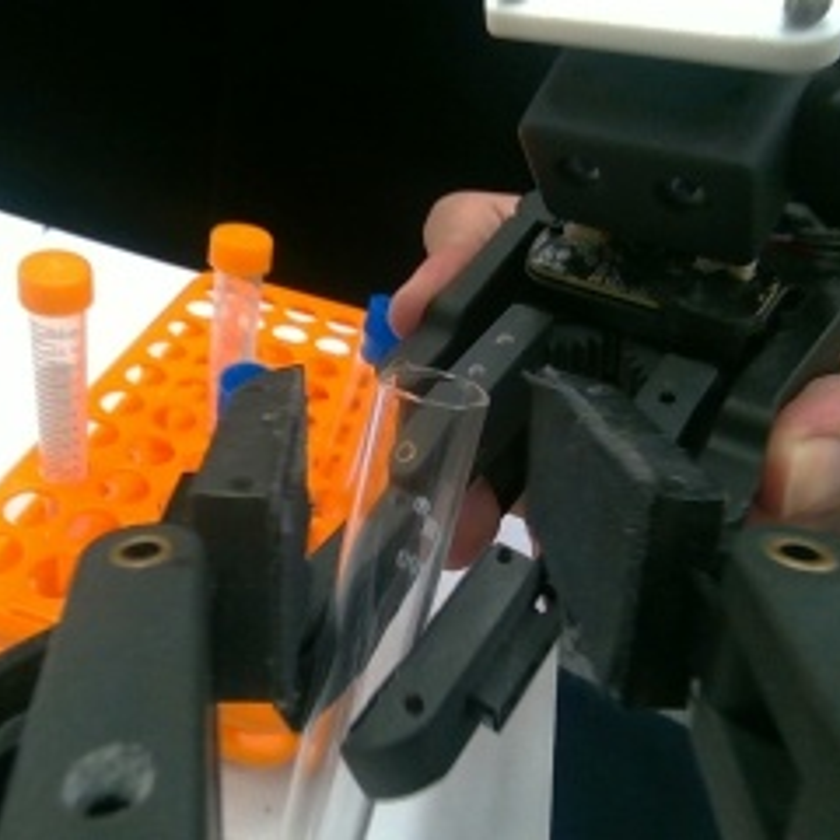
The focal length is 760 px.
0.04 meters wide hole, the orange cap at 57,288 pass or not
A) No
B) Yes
B) Yes
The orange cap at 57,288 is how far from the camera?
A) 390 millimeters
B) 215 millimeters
B) 215 millimeters
